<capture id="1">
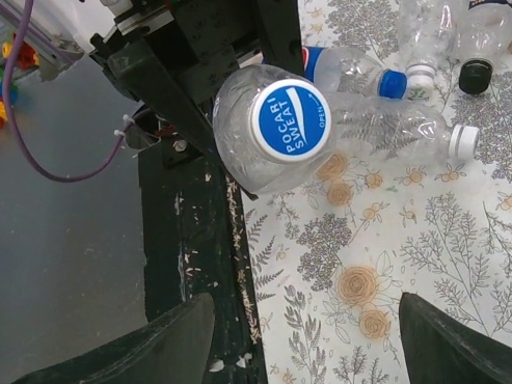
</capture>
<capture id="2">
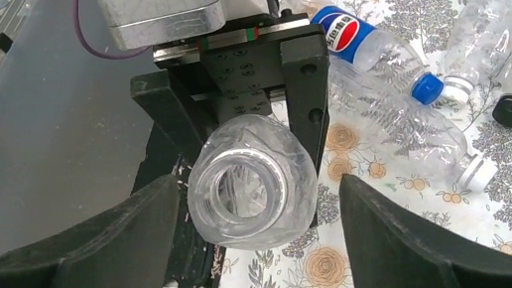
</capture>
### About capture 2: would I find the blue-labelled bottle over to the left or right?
right

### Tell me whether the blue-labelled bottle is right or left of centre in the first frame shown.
right

